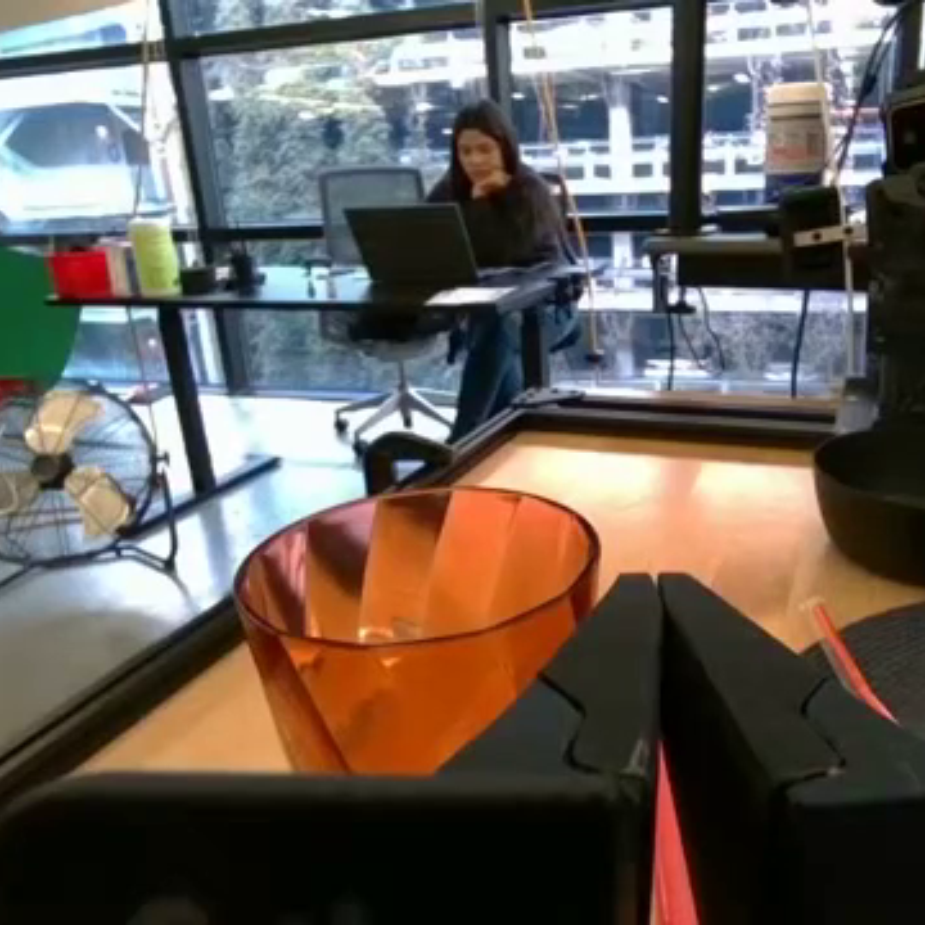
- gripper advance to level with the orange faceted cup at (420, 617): 3.0 inches.
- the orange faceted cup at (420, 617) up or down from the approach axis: Down.
